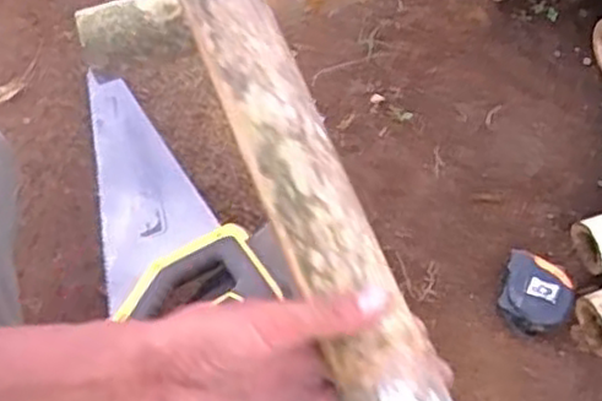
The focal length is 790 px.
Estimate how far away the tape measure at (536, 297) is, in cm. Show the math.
Endpoints: (527, 250), (527, 333)
Real span: about 8.2 cm
Span in the image = 333 - 250 = 83 px
Depth = focal length * real span / span in the image = 790 * 8.2 / 83 = 78.0 cm
